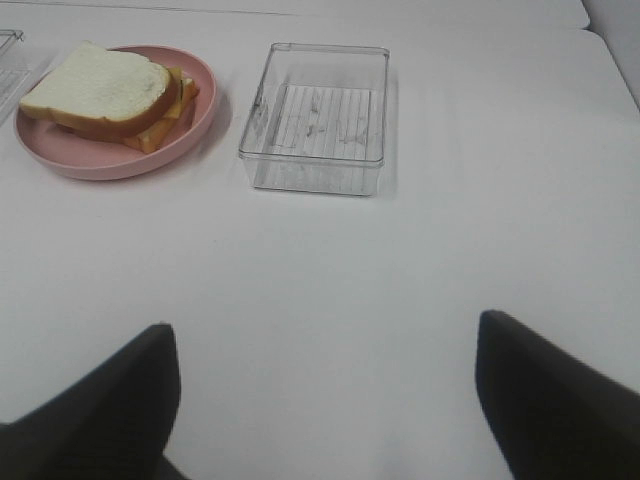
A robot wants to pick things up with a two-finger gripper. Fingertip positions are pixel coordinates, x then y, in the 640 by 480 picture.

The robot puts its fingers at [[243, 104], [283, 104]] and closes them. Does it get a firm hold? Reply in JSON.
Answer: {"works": true}

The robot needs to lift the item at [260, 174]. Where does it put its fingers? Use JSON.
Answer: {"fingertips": [[240, 103], [285, 115]]}

